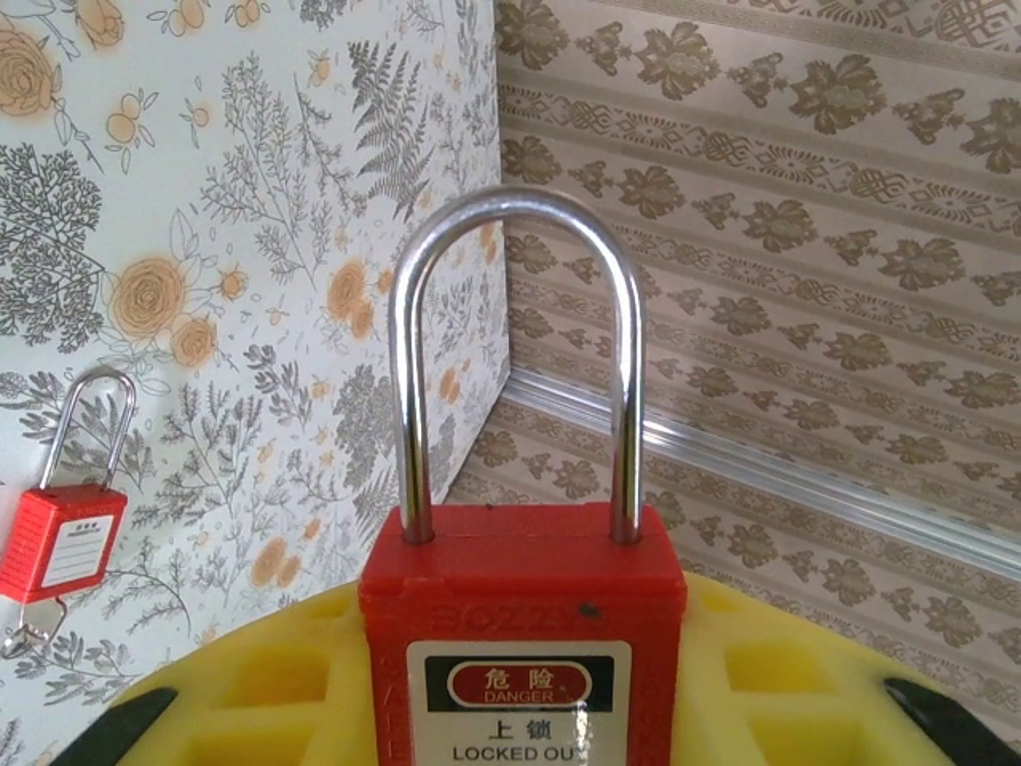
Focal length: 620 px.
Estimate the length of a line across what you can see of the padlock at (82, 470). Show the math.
Actual size ≈ 14.2 cm
Endpoints: (26, 649), (114, 371)
Size in the image = √((114 − 26)² + (649 − 371)²) = 292 px
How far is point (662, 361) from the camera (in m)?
0.868
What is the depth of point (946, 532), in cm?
87.9
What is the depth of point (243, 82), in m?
0.306
